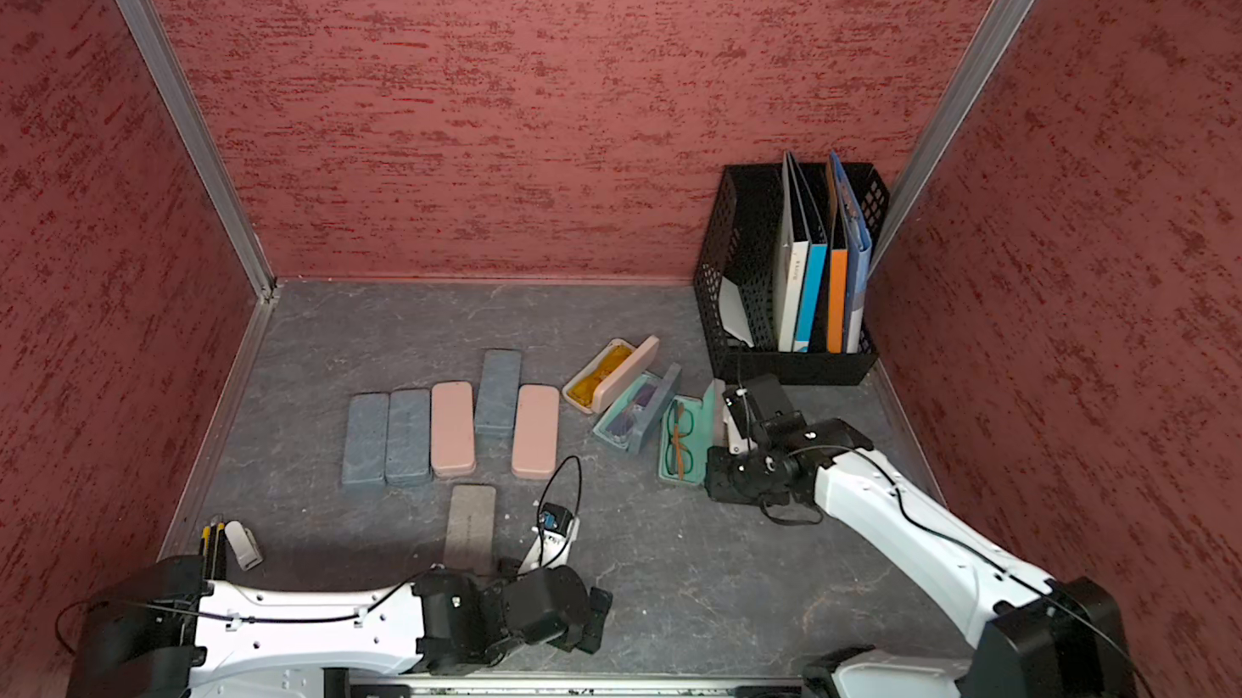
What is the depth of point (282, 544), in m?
0.894
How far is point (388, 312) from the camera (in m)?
1.189
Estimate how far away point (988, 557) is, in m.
0.465
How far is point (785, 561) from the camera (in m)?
0.889
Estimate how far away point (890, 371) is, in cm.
115.5
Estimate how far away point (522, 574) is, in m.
0.705
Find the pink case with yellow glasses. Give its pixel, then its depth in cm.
(612, 371), 99.3 cm
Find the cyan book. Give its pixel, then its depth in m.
(811, 313), 0.964 m
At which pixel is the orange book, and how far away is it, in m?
(836, 265), 0.893 m
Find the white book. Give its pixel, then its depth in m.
(791, 266), 0.897 m
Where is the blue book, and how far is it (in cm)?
(859, 254), 85.9 cm
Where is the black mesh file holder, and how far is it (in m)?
(735, 283), 1.215 m
